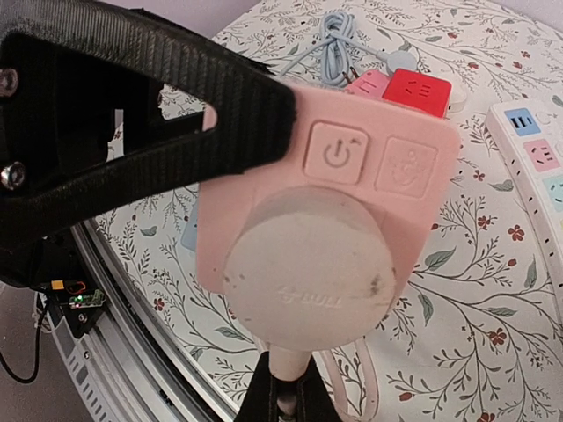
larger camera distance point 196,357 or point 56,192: point 196,357
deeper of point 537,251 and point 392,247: point 537,251
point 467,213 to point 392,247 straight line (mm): 223
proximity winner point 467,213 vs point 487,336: point 487,336
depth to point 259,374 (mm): 77
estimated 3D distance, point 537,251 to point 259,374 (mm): 273
